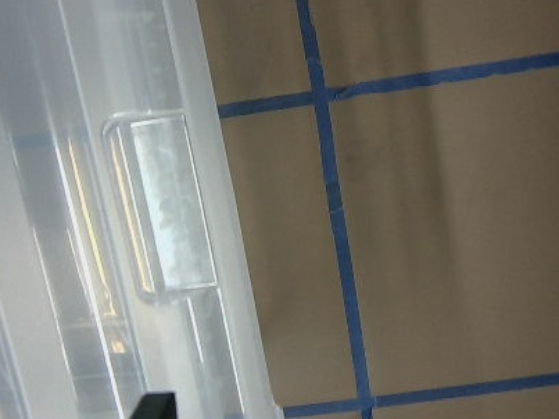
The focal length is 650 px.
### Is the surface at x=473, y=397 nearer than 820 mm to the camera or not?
yes

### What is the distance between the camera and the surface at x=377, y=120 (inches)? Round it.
18 in

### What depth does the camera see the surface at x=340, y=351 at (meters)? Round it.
0.49 m

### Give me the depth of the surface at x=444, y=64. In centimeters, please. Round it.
44 cm

